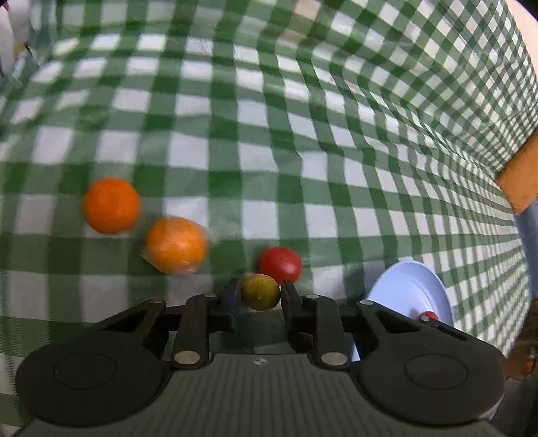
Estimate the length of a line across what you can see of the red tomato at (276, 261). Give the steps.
Physical size ≈ 3.4 cm
Opposite edges: (262, 252), (299, 276)
Apparent size = sqrt((299 - 262)^2 + (276 - 252)^2) = 44 px
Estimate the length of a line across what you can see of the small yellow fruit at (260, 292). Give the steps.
Physical size ≈ 2.2 cm
Opposite edges: (260, 274), (260, 311)
Apparent size = 311 - 274 = 37 px
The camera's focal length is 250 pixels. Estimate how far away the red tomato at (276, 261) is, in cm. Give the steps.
Distance from the camera = focal length * physical size / apparent size = 250 * 3.4 / 44 = 19.3 cm
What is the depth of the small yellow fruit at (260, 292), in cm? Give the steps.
Distance from the camera = focal length * physical size / apparent size = 250 * 2.2 / 37 = 14.9 cm
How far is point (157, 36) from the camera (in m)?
0.230
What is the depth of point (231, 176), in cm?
20.6
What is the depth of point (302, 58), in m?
0.315
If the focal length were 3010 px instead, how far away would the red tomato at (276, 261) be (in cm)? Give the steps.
Distance from the camera = focal length * physical size / apparent size = 3010 * 3.4 / 44 = 232.6 cm
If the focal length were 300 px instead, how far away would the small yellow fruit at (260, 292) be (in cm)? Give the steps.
Distance from the camera = focal length * physical size / apparent size = 300 * 2.2 / 37 = 17.8 cm
